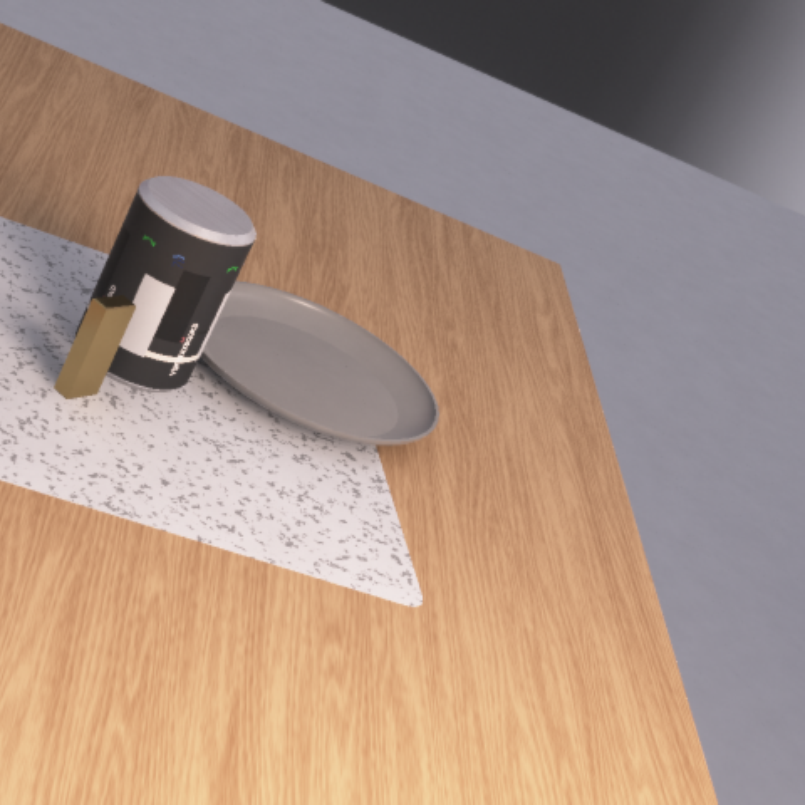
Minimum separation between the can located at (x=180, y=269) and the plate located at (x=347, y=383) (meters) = 0.006 m
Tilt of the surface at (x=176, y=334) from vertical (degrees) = 0°
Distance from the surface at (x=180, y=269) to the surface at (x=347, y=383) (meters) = 0.207 m
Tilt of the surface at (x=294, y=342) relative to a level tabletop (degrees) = 0°
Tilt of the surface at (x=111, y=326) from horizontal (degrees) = 90°
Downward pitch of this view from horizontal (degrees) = 23°
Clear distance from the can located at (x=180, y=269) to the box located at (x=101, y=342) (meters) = 0.020 m
